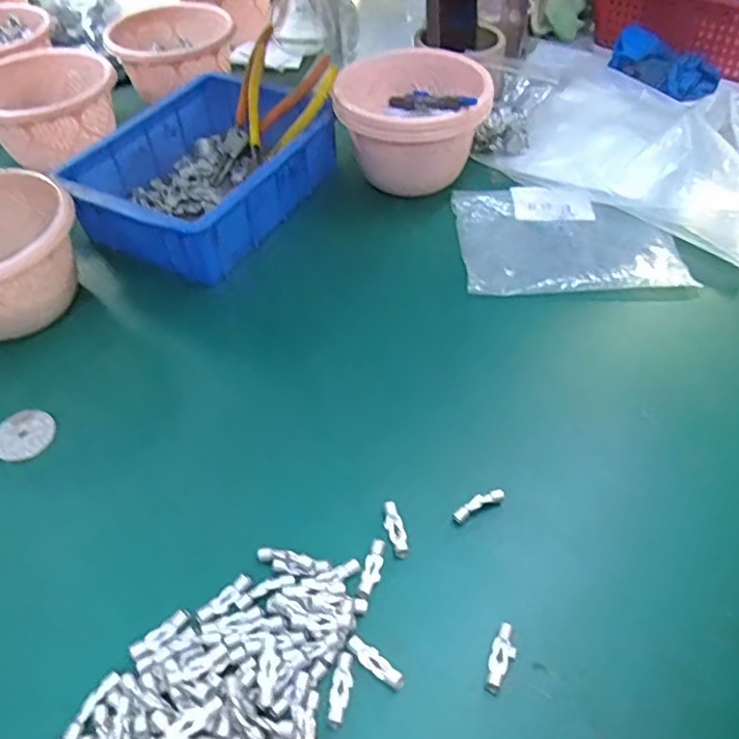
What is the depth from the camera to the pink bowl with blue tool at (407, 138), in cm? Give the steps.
Opposite edges: (331, 99), (494, 99)
True size parallel to the image plane ≈ 16.5 cm
Apparent size = 494 − 331 = 163 px
Focal length ≈ 590 px
Distance from the camera = focal length × true size ÷ apparent size = 590 × 16.5 ÷ 163 = 59.7 cm
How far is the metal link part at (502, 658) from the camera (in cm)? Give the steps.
Opposite edges: (510, 623), (493, 694)
True size parallel to the image plane ≈ 4.0 cm
Apparent size = √((510 − 493)² + (694 − 623)²) = 73 px
Distance from the camera = focal length × true size ÷ apparent size = 590 × 4.0 ÷ 73 = 32.3 cm
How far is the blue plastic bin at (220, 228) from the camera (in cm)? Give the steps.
Opposite edges: (114, 249), (327, 103)
True size parallel to the image plane ≈ 25.9 cm
Apparent size = √((327 − 114)² + (249 − 103)²) = 258 px
Distance from the camera = focal length × true size ÷ apparent size = 590 × 25.9 ÷ 258 = 59.2 cm
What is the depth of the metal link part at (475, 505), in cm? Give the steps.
Opposite edges: (452, 519), (503, 491)
True size parallel to the image plane ≈ 3.8 cm
Apparent size = √((503 − 452)² + (519 − 491)²) = 58 px
Distance from the camera = focal length × true size ÷ apparent size = 590 × 3.8 ÷ 58 = 38.7 cm
